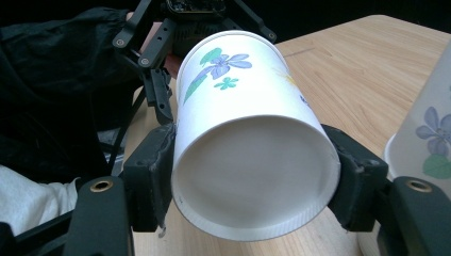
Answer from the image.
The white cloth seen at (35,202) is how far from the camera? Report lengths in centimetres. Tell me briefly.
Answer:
It's 26.9 cm away.
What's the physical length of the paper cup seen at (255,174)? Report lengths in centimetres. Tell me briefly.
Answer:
Around 8.6 cm long.
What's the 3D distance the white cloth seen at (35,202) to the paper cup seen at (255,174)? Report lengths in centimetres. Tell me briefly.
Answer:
Somewhere around 31.3 cm.
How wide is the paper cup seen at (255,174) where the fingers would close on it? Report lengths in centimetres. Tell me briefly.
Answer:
My estimate is 4.8 cm.
